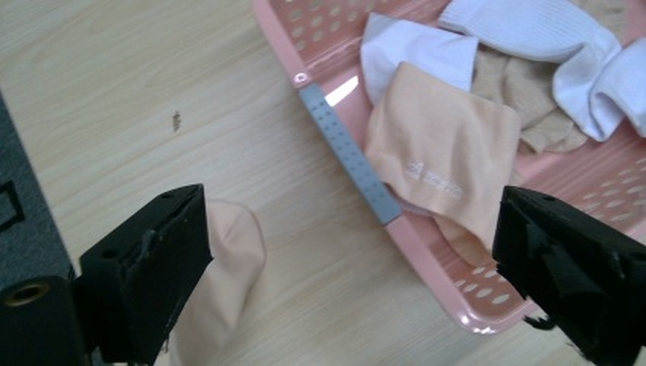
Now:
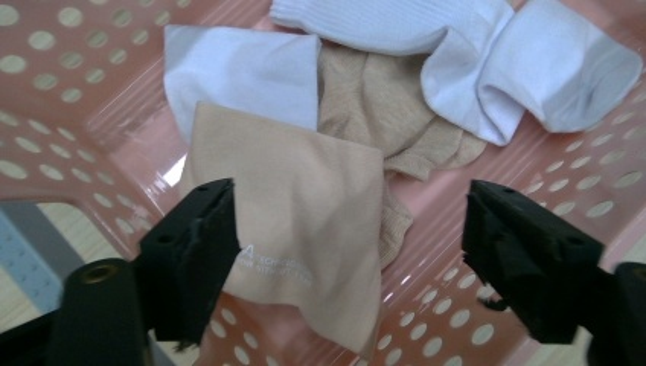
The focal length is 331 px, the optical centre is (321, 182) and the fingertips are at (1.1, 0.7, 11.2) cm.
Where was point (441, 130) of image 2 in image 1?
[556, 120]
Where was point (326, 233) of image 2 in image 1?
[478, 163]
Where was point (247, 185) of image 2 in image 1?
[426, 122]
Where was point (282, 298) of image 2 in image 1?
[433, 205]
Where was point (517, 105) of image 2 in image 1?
[619, 112]
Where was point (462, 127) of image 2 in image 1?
[574, 119]
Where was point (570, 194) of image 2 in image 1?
out of view
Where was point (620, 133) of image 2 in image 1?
out of view
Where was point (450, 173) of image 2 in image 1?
[554, 155]
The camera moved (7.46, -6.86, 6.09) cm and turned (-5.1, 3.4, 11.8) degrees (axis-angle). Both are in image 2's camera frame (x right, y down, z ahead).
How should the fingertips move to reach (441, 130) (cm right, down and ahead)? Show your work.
Same point in image 1: (556, 120)
Lens distortion: small
Corrected for the turn = (556, 120) rotated by (5.1, -3.4, -11.8) degrees = (513, 47)
Parallax in y = 47 − 130 = -83 px
Pixels from centre = 47 − 182 = -135 px
Depth = (focal length × move down − pixels from centre × move ahead) / parallax = (331 × (-6.86) − (-135) × 6.09) / (-83) = (-2270.66 − (-822.15)) / (-83) = -1448.51 / (-83) = 17.5 cm
Right of the camera = (x − centre x) × depth / focal length = (441 − 321) × 17.5 / 331 = 6.3 cm
Down from the camera = (y − centre y) × depth / focal length = (130 − 182) × 17.5 / 331 = -2.7 cm
Offset = (right, down, depth) − fingertips = (6.3, -2.7, 17.5) − (1.1, 0.7, 11.2) = (5.2, -3.4, 6.3) cm
Would the fingertips close on that exact spot? no
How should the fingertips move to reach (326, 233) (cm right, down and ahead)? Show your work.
Same point in image 1: (478, 163)
Lens distortion: small
Corrected for the turn = (478, 163) rotated by (5.1, -3.4, -11.8) degrees = (447, 105)
Parallax in y = 105 − 233 = -128 px
Pixels from centre = 105 − 182 = -77 px
Depth = (focal length × move down − pixels from centre × move ahead) / parallax = (331 × (-6.86) − (-77) × 6.09) / (-128) = (-2270.66 − (-468.93)) / (-128) = -1801.73 / (-128) = 14.1 cm
Right of the camera = (x − centre x) × depth / focal length = (326 − 321) × 14.1 / 331 = 0.2 cm
Down from the camera = (y − centre y) × depth / focal length = (233 − 182) × 14.1 / 331 = 2.2 cm
Offset = (right, down, depth) − fingertips = (0.2, 2.2, 14.1) − (1.1, 0.7, 11.2) = (-0.9, 1.5, 2.9) cm
Would the fingertips close on that exact spot? no
